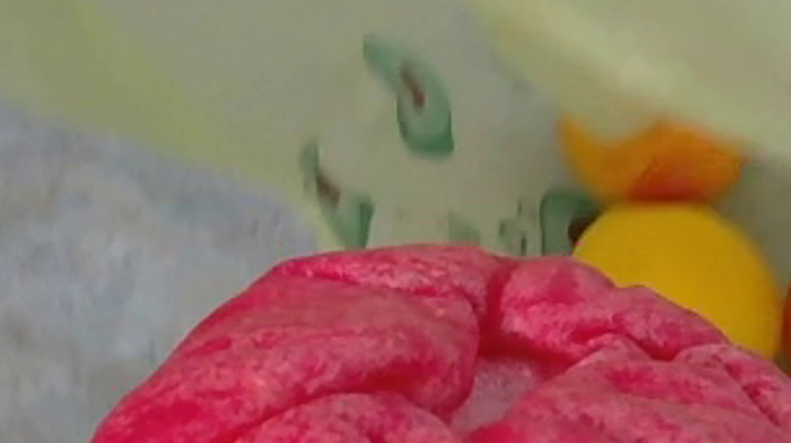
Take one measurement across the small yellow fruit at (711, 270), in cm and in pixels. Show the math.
Real span ~ 6.9 cm
Opposite edges: (602, 215), (782, 307)
Span in pixels = sqrt((782 - 602)**2 + (307 - 215)**2) = 202 px
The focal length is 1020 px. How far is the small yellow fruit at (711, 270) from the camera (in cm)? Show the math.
Distance = focal length * real span / span in pixels = 1020 * 6.9 / 202 = 34.8 cm
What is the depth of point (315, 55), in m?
0.50
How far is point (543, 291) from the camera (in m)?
0.09
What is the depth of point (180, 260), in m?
0.43
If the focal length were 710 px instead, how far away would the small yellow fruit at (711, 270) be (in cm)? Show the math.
Distance = focal length * real span / span in pixels = 710 * 6.9 / 202 = 24.3 cm
